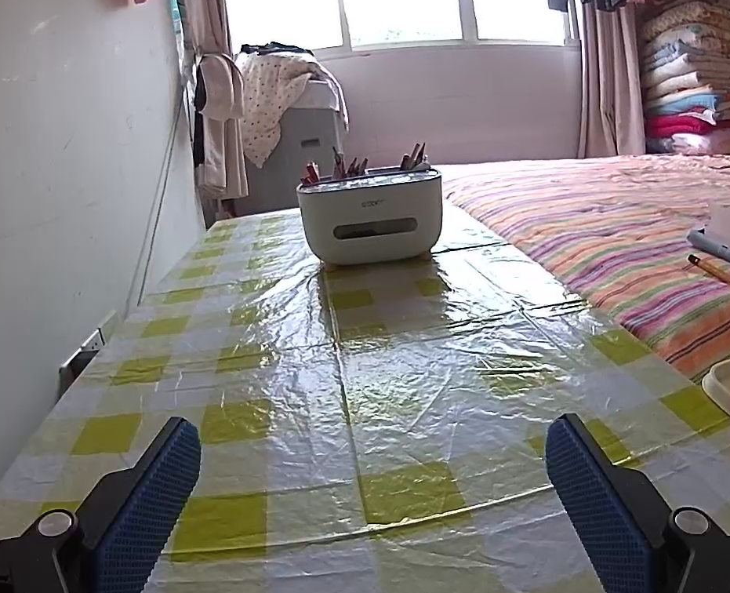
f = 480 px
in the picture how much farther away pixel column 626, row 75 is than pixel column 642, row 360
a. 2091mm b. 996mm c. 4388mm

a

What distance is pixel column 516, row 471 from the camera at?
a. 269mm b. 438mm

a

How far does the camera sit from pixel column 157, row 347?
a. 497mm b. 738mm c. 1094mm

a

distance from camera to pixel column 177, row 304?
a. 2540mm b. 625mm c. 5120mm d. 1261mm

b

